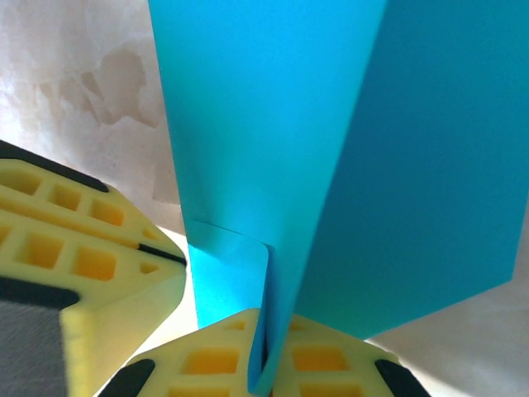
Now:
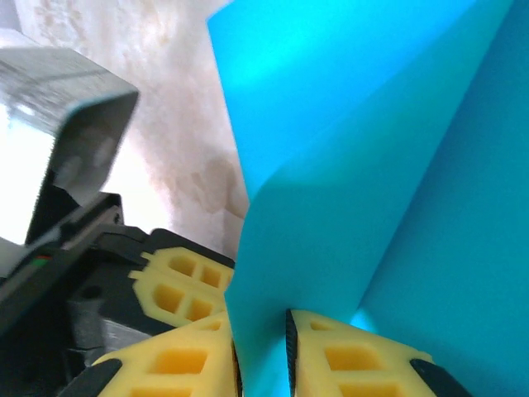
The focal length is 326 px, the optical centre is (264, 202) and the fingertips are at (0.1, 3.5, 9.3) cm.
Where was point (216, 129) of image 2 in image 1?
[120, 9]
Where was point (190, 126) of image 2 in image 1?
[80, 7]
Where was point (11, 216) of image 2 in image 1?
out of view
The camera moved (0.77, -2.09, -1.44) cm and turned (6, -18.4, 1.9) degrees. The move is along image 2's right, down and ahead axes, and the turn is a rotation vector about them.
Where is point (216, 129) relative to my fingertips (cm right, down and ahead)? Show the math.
In image 1: (120, 9)
Lens distortion: small
Corrected for the turn = (120, 9) rotated by (-6, 18.4, -1.9) degrees = (232, 68)
Parallax in y = 68 - 129 = -61 px
Pixels from centre = 68 - 202 = -134 px
Depth = (focal length * move down - pixels from centre * move ahead) / parallax = (326 * (-2.09) - (-134) * (-1.44)) / (-61) = (-681.34 - 192.96) / (-61) = -874.3 / (-61) = 14.3 cm
Right of the camera = (x - centre x) * depth / focal length = (216 - 264) * 14.3 / 326 = -2.1 cm
Down from the camera = (y - centre y) * depth / focal length = (129 - 202) * 14.3 / 326 = -3.2 cm
Offset = (right, down, depth) - fingertips = (-2.1, -3.2, 14.3) - (0.1, 3.5, 9.3) = (-2.2, -6.7, 5.0) cm
Would closing now pinch that exact spot? no
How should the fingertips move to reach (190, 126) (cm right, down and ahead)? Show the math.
In image 1: (80, 7)
Lens distortion: small
Corrected for the turn = (80, 7) rotated by (-6, 18.4, -1.9) degrees = (201, 73)
Parallax in y = 73 - 126 = -53 px
Pixels from centre = 73 - 202 = -129 px
Depth = (focal length * move down - pixels from centre * move ahead) / parallax = (326 * (-2.09) - (-129) * (-1.44)) / (-53) = (-681.34 - 185.76) / (-53) = -867.1 / (-53) = 16.4 cm
Right of the camera = (x - centre x) * depth / focal length = (190 - 264) * 16.4 / 326 = -3.7 cm
Down from the camera = (y - centre y) * depth / focal length = (126 - 202) * 16.4 / 326 = -3.8 cm
Offset = (right, down, depth) - fingertips = (-3.7, -3.8, 16.4) - (0.1, 3.5, 9.3) = (-3.8, -7.3, 7.1) cm
Would closing now pinch that exact spot? no
